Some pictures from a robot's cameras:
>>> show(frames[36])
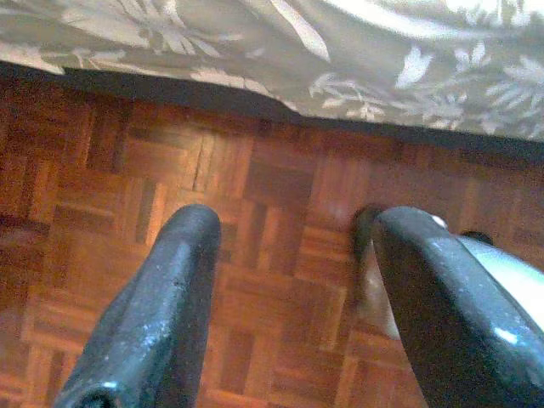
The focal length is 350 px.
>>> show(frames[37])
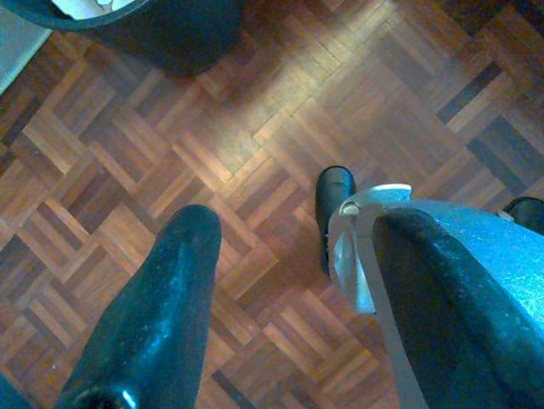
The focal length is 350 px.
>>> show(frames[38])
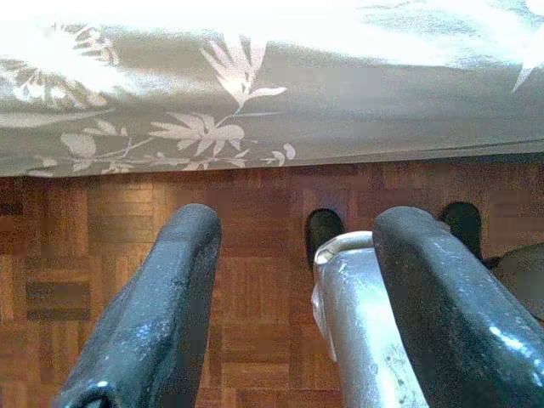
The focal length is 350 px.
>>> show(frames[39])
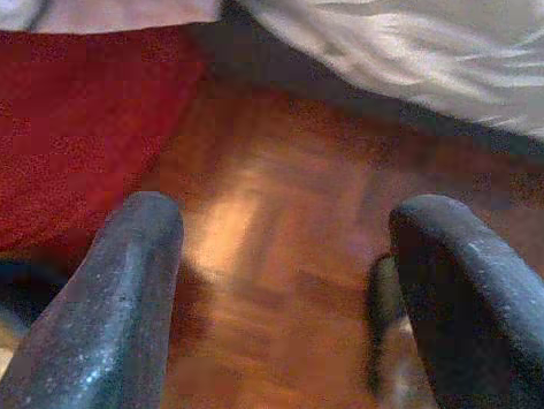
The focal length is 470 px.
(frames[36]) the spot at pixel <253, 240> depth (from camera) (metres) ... 0.67
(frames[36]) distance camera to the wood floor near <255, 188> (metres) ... 0.67
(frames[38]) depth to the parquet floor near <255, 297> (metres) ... 0.67
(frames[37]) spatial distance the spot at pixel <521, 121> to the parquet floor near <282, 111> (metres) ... 0.42
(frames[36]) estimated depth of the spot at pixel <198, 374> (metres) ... 0.07
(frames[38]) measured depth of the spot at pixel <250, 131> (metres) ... 0.30
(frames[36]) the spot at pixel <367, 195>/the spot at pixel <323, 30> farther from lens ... spot at pixel <367, 195>
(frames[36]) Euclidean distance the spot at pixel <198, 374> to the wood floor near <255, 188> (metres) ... 0.60
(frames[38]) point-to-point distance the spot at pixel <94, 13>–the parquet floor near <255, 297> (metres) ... 0.55
